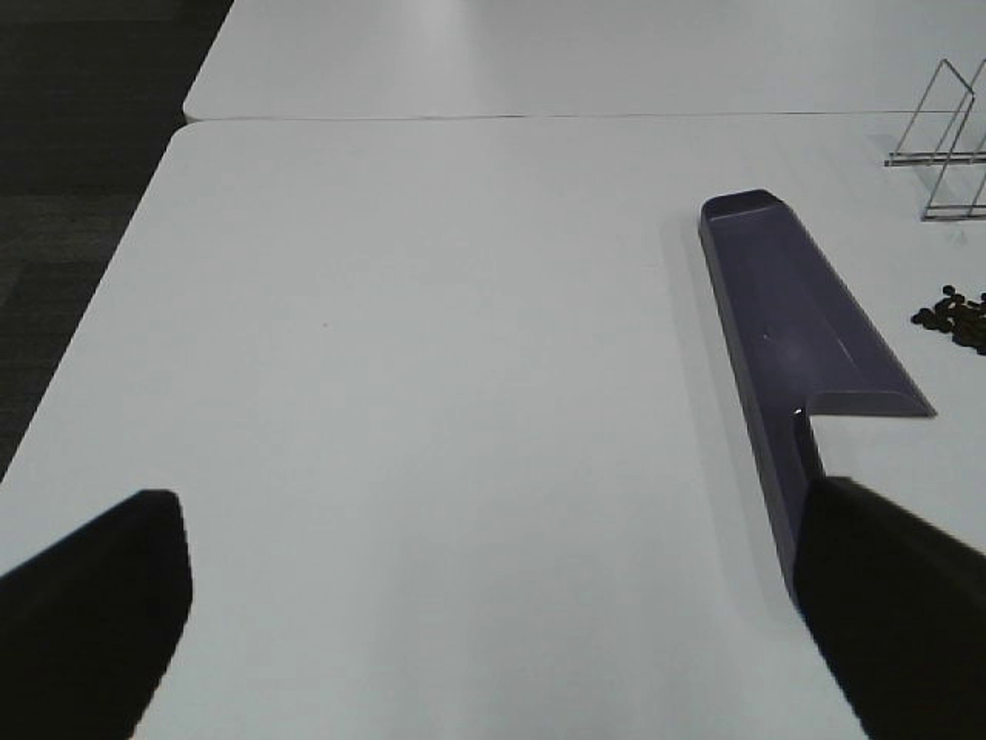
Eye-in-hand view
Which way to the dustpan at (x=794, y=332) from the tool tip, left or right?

Right

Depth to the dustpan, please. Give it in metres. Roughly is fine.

0.49 metres

